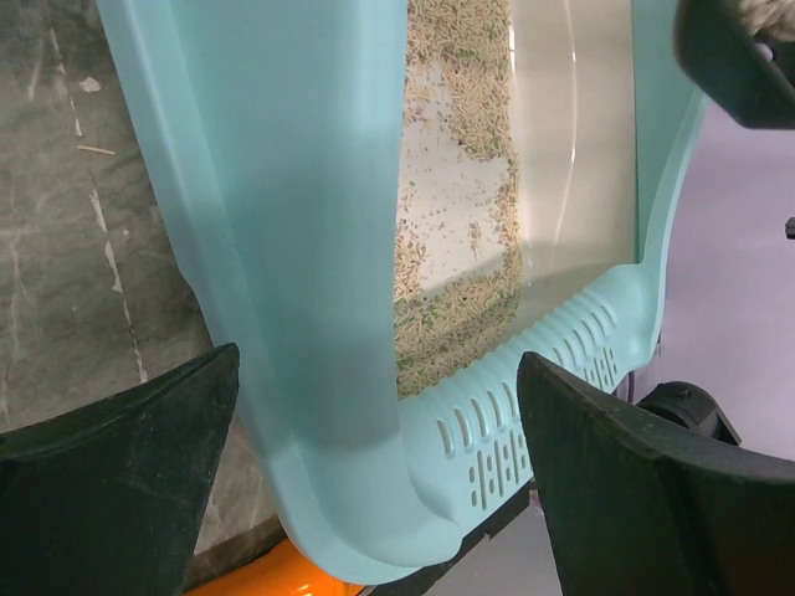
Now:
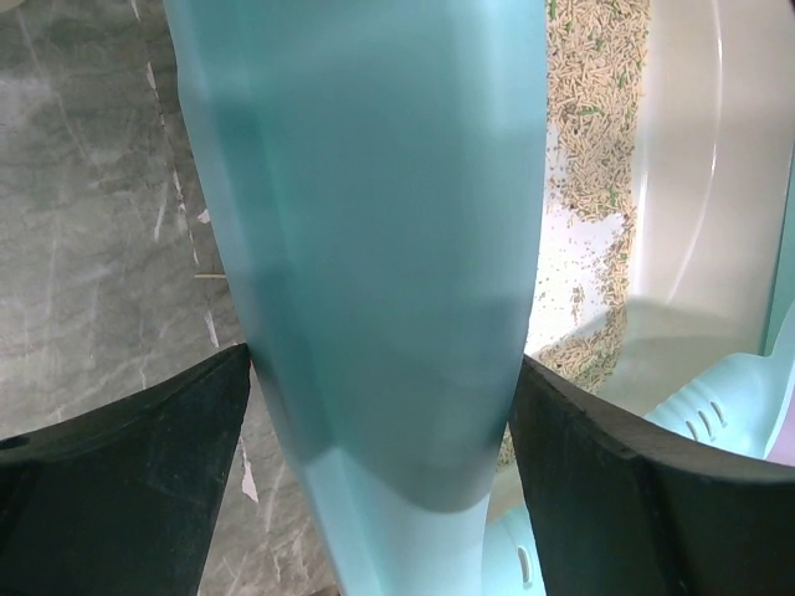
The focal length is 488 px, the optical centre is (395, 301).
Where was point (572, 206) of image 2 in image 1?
[460, 142]
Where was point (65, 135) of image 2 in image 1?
out of view
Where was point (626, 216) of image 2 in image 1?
[510, 161]
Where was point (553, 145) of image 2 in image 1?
[437, 82]
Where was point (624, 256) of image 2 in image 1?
[512, 199]
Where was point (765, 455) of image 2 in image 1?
[652, 353]
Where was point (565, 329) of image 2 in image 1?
[467, 263]
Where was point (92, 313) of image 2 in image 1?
out of view
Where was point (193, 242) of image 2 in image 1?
[74, 110]
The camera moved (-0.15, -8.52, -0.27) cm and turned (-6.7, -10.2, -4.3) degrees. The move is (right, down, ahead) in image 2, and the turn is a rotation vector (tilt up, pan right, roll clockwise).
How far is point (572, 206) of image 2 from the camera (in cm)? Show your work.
In image 1: (460, 142)
Lens distortion: small
With the camera's turn undone = (460, 142) rotated by (6.7, 10.2, 4.3) degrees = (572, 77)
Disparity in y = 77 − 206 = -129 px
Pixels from centre = 77 − 301 = -224 px
Depth = (focal length × move down − pixels from centre × move ahead) / disparity = (488 × (-8.52) − (-224) × (-0.27)) / (-129) = (-4157.76 − 60.48) / (-129) = -4218.24 / (-129) = 32.7 cm
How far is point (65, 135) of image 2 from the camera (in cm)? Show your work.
In image 1: out of view, so can't triangulate
Estimated depth ≈ 17.6 cm
